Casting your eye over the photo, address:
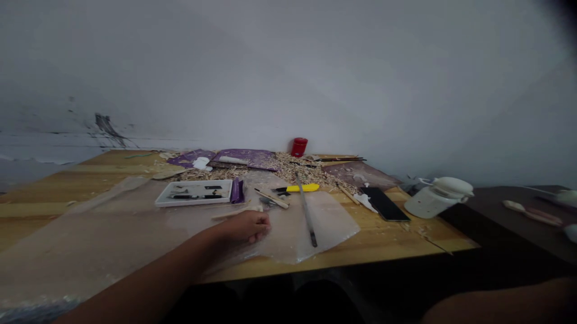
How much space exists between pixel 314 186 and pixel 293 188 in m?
0.080

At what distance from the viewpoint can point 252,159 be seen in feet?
2.040

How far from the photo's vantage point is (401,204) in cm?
47.1

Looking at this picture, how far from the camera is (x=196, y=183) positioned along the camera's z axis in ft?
1.513

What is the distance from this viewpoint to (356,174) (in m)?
0.628

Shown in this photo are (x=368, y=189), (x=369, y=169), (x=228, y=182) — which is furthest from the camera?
(x=369, y=169)

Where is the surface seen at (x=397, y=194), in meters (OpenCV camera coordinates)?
(0.422, 0.169, 0.523)

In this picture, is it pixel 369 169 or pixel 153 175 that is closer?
pixel 153 175

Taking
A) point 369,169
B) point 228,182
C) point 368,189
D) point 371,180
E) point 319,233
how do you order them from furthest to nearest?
point 369,169 → point 371,180 → point 368,189 → point 228,182 → point 319,233

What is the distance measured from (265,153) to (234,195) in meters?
0.368

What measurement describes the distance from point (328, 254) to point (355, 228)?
114 millimetres

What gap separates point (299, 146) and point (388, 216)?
0.521 meters

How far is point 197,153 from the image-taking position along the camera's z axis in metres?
0.651

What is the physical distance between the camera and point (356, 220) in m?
0.406

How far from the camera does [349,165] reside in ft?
2.327

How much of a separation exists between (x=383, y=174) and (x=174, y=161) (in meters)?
0.934

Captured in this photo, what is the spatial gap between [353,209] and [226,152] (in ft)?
1.985

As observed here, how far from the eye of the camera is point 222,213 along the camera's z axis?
1.194 feet

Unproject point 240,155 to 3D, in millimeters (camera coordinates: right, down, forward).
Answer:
(-200, -32, 654)

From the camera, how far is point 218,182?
0.474 m

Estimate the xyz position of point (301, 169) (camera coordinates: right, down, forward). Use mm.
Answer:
(79, 52, 612)

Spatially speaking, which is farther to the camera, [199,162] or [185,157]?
[185,157]
